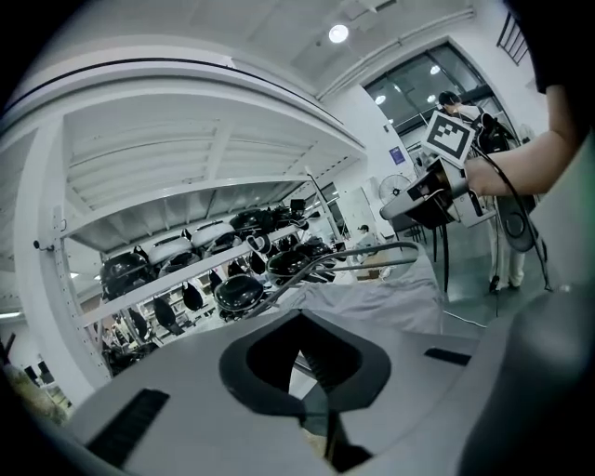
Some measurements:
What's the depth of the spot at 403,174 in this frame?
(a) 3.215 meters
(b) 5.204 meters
(a)
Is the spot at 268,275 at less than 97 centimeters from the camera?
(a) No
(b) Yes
(a)
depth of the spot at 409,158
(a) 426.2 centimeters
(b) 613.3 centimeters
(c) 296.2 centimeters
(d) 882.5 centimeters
(c)
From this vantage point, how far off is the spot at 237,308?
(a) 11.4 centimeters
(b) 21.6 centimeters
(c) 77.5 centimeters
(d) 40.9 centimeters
(c)
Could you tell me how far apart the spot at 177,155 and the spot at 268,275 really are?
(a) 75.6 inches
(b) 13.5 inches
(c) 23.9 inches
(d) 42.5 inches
(a)
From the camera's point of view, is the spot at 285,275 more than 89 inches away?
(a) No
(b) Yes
(a)
